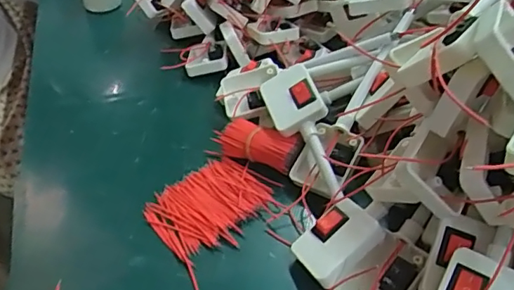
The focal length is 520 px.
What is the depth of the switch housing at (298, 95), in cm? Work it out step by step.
Opposite edges: (285, 69), (313, 122)
Actual span ≈ 4.3 cm
Span in pixels = √((313 - 285)² + (122 - 69)²) = 60 px
Distance from the camera = focal length × actual span / span in pixels = 520 × 4.3 / 60 = 37.3 cm
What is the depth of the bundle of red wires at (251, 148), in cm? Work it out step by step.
Opposite edges: (214, 131), (296, 157)
Actual span ≈ 6.2 cm
Span in pixels = √((296 - 214)² + (157 - 131)²) = 86 px
Distance from the camera = focal length × actual span / span in pixels = 520 × 6.2 / 86 = 37.5 cm
